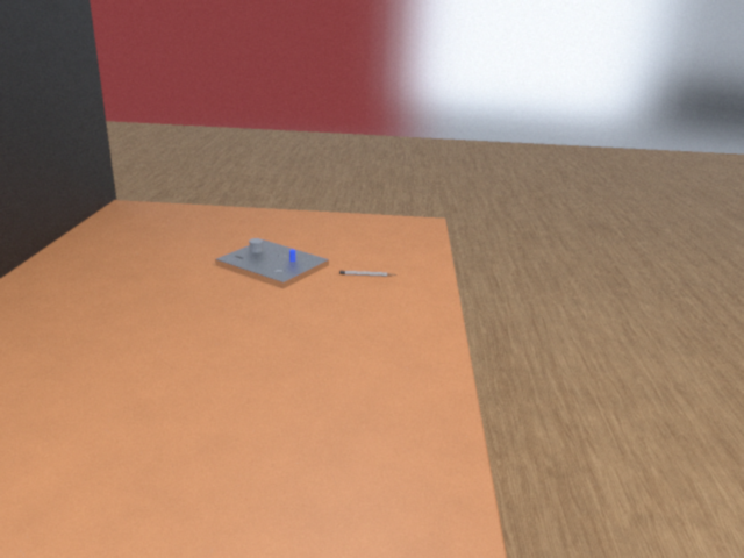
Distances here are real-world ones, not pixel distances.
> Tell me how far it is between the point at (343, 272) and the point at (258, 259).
0.164 m.
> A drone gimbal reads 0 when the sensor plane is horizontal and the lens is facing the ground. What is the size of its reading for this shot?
66°.
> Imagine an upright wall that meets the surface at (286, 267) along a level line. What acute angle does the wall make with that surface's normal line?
2°.
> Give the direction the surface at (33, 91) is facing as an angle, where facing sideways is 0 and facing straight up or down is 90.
0°.
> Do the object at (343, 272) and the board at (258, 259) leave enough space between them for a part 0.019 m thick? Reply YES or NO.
YES.
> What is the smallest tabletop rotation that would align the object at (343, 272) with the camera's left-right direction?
1°.
